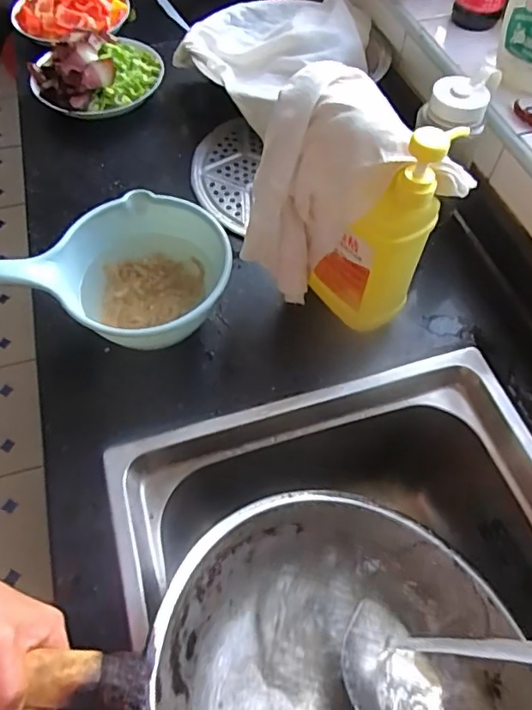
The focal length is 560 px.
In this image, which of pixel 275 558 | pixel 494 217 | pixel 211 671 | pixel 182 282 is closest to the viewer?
pixel 211 671

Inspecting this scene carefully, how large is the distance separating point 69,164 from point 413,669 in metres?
0.696

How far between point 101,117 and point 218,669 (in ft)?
2.309

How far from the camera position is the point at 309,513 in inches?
21.46

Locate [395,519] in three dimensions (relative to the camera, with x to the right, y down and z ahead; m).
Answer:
(0.120, 0.150, 0.552)

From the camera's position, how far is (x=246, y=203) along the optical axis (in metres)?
0.719

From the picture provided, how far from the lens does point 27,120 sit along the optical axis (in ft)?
2.561

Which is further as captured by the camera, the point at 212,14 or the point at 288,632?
the point at 212,14

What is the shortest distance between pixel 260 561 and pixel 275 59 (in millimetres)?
654

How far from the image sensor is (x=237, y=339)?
2.022ft

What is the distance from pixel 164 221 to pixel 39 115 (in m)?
0.341

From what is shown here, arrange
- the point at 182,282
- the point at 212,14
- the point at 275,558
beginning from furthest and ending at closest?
the point at 212,14 → the point at 182,282 → the point at 275,558

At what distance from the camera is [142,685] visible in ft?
1.292

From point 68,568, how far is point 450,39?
78.9cm

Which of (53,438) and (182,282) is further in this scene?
(182,282)

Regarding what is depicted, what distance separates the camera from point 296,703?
1.638 ft

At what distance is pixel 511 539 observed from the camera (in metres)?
0.598

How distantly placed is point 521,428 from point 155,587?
0.372 m

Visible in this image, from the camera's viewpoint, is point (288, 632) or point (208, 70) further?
point (208, 70)

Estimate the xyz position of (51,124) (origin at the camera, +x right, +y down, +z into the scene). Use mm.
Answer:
(-313, -336, 775)

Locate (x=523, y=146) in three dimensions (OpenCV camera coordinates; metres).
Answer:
(0.285, -0.232, 0.610)

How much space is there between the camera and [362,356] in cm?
60.7

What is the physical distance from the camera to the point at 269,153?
49.7cm
